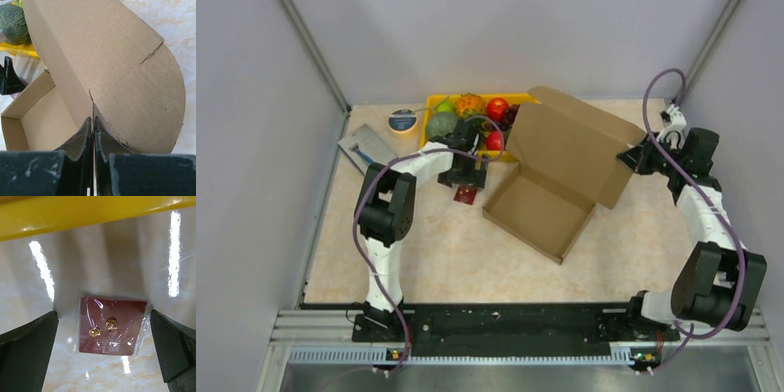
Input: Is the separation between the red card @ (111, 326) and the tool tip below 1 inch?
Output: Yep.
